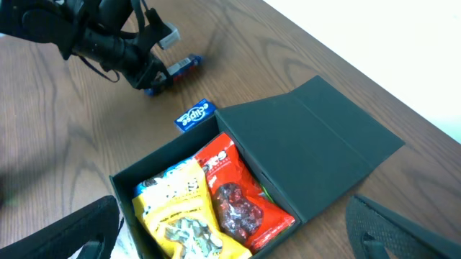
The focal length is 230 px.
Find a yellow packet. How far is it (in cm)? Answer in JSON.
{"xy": [173, 207], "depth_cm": 30.7}
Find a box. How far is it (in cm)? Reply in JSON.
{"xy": [312, 143], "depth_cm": 37.9}
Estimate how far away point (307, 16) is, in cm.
55.3
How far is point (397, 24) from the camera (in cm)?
39.0
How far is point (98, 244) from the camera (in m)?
0.09
